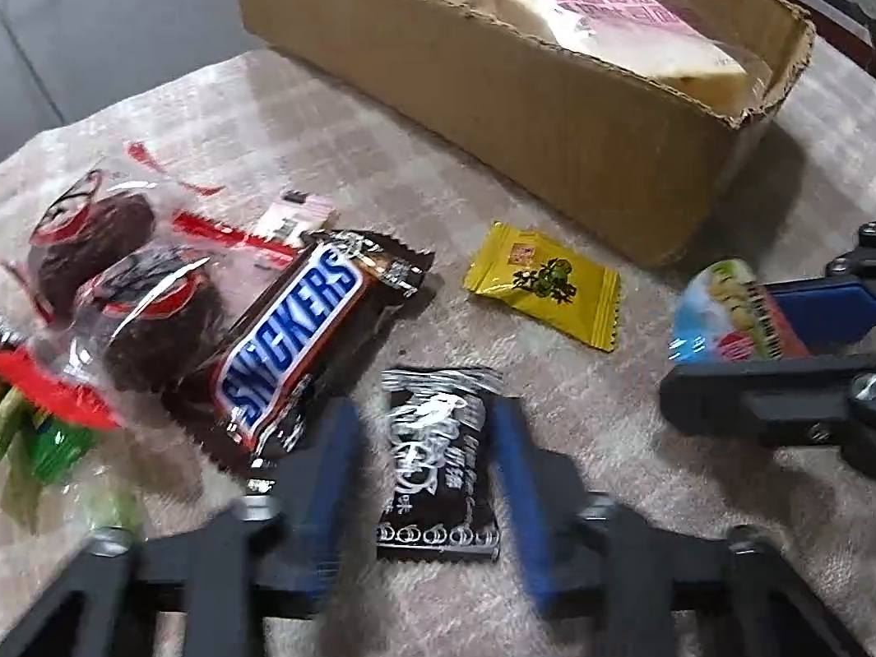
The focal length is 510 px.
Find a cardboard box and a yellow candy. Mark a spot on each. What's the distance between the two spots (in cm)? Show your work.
Cardboard box: pixel (627, 156), depth ≈ 12.4 cm
Yellow candy: pixel (521, 267), depth ≈ 14.1 cm
Difference across the image ≈ 3.9 cm
Depth difference = 14.1 - 12.4 = 1.7 cm
Straight-line distance = √(difference across the image² + depth difference²) = √(3.9² + 1.7²) = 4.3 cm
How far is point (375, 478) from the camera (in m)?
0.114
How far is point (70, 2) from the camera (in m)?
0.405
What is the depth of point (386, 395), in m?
0.119
